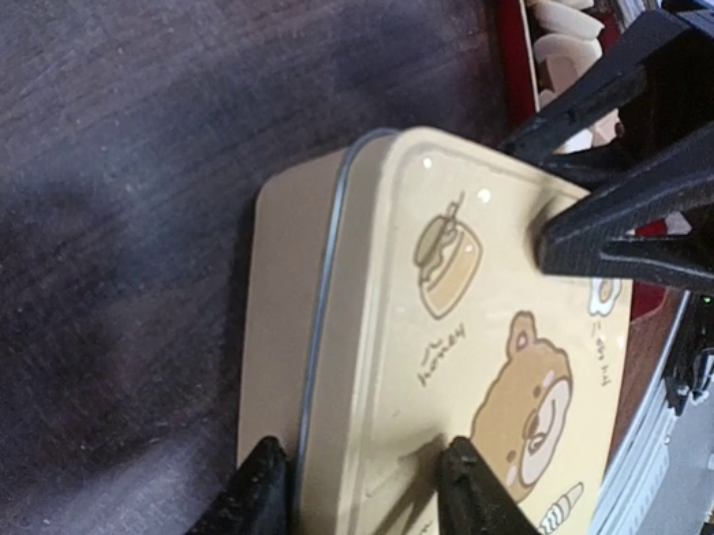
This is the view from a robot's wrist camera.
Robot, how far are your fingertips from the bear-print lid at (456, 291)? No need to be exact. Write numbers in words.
four centimetres
